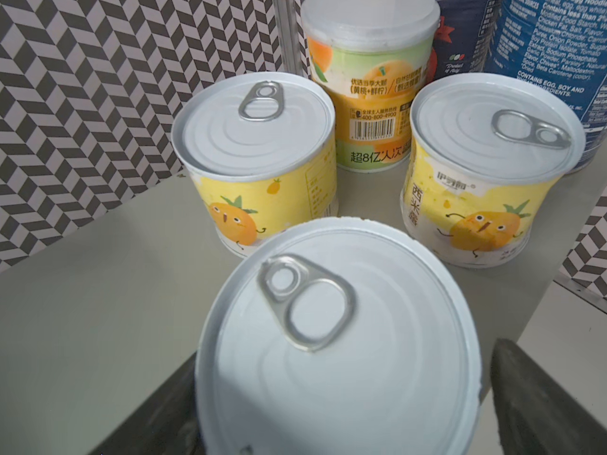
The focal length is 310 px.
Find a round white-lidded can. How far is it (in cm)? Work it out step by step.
Pixel: (340, 358)
Endpoints: (201, 336), (476, 336)
Span in the image = 476 - 201 = 275 px
Actual span ≈ 6.8 cm
Distance from the camera = focal length * actual span / span in the image = 310 * 6.8 / 275 = 7.7 cm
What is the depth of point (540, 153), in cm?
13.5
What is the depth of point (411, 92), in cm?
18.2
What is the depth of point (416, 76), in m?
0.177
